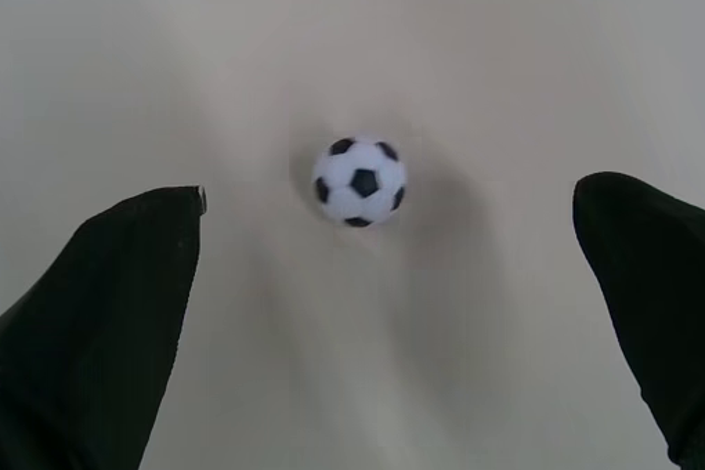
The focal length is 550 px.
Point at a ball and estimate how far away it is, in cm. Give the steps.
Pixel: (360, 179)
Edge pixels: (313, 182), (405, 182)
Size in pixels = 405 - 313 = 92 px
Actual size ≈ 2.1 cm
Depth = focal length · actual size / size in pixels = 550 · 2.1 / 92 = 12.6 cm
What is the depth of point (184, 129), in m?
0.14
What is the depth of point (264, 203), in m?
0.13
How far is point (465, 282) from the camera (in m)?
0.13
